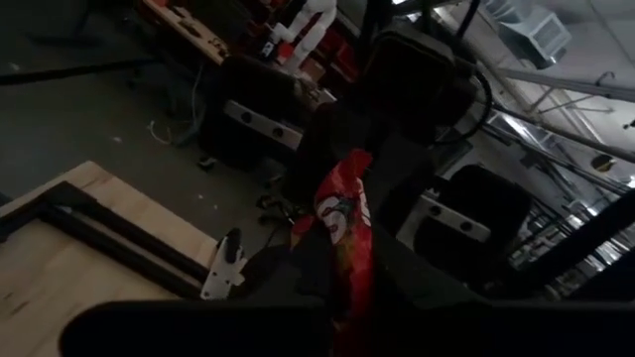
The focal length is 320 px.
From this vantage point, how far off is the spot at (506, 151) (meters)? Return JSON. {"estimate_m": 4.77}
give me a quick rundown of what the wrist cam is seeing Dim, tilted view of a workshop-type space with a concrete floor and exposed ceiling structure. A shiny wrapper is in the middle, in front of dark equipment with metal brackets. There's a light wood surface with a black frame on it at lower left, and a cluttered bench up top.
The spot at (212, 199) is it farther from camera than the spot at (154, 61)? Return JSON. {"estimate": false}
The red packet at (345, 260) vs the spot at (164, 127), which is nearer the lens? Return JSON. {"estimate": "red packet at (345, 260)"}
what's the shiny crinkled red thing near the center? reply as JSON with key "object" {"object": "snack or candy wrapper"}
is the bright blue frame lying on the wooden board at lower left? the frame there is black, not blue
